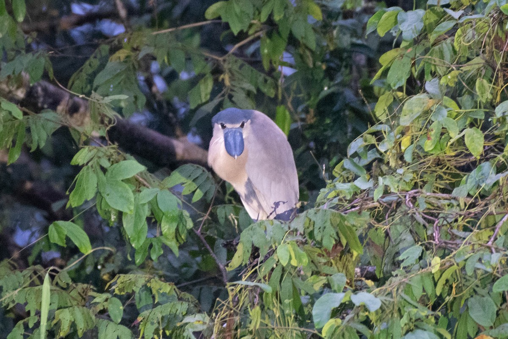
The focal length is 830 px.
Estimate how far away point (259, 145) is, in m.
2.618
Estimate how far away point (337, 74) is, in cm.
298.4
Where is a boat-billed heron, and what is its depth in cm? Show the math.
Location: (255, 163)
Edges: (224, 110), (287, 219)
Size in pixels = √((287 - 224)² + (219 - 110)²) = 126 px
Real size ≈ 40.2 cm
Distance from the camera = focal length · real size / size in pixels = 830 · 40.2 / 126 = 264.8 cm
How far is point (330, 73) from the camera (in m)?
3.001
